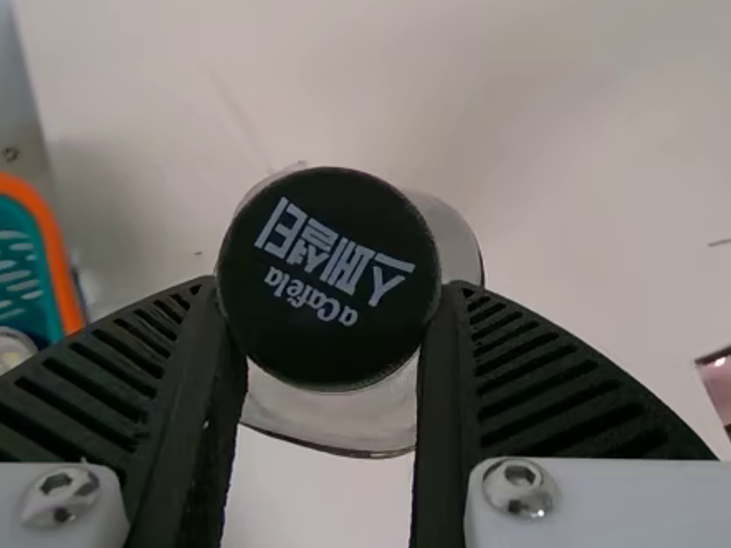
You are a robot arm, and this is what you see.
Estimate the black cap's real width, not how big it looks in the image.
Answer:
37 mm.
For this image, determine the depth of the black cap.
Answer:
109 mm.
